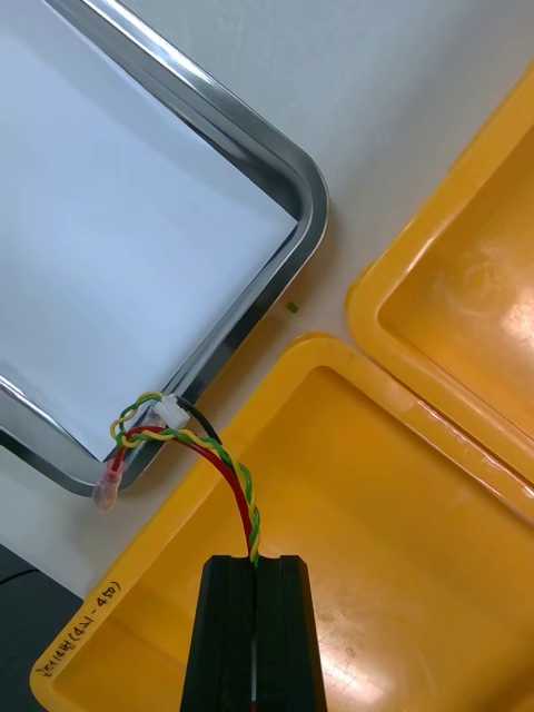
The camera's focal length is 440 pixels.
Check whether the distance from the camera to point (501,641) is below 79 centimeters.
Yes.
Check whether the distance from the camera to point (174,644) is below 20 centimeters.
No.
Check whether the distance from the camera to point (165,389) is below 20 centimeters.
No.
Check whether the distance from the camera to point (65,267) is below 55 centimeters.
Yes.
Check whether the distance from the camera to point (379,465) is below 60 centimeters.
Yes.
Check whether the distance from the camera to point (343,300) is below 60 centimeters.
Yes.
